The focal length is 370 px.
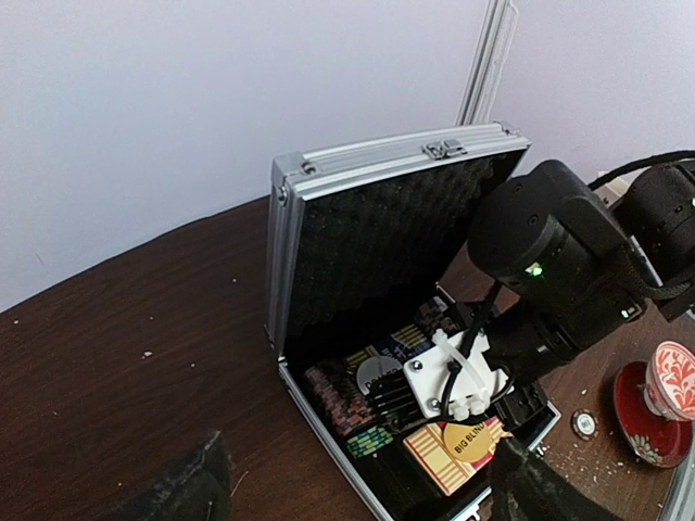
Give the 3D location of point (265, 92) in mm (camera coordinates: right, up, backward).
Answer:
(-126, 246, -452)

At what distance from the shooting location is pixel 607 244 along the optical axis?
156 mm

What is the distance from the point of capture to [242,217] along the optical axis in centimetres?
51.2

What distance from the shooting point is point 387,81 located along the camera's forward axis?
1.927ft

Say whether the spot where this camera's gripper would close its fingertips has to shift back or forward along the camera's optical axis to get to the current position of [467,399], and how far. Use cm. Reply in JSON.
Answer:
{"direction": "forward", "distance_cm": 10.2}

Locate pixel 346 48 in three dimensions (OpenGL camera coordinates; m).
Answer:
(-0.016, 0.340, -0.486)

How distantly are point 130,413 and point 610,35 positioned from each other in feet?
3.049

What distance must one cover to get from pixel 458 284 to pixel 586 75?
525 mm

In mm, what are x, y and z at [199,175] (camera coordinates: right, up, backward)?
(-220, 134, -465)

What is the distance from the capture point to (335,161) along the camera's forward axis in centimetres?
18.2

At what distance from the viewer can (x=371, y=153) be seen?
19.4cm

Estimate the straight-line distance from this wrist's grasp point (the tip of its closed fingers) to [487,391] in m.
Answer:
0.132

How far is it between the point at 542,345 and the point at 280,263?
17.2 centimetres

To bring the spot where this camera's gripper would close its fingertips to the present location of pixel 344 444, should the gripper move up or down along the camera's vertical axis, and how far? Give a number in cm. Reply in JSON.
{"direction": "down", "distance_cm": 9.3}

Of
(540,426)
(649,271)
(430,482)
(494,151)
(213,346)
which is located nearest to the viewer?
(649,271)

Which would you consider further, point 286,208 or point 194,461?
point 286,208

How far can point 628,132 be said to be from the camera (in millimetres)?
542

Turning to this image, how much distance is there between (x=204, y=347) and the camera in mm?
359

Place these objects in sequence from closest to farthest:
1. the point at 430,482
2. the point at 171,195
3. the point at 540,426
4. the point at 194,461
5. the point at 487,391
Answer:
the point at 194,461, the point at 487,391, the point at 430,482, the point at 540,426, the point at 171,195

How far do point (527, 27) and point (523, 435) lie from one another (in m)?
0.769

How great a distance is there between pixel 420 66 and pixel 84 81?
564 millimetres

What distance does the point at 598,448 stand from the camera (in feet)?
1.056

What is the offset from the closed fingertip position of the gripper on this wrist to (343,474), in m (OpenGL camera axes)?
(-0.013, -0.125, -0.193)

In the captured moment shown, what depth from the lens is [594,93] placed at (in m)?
0.563

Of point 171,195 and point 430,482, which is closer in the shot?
point 430,482

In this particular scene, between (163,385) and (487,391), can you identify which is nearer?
(487,391)

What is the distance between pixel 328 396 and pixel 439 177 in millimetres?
200
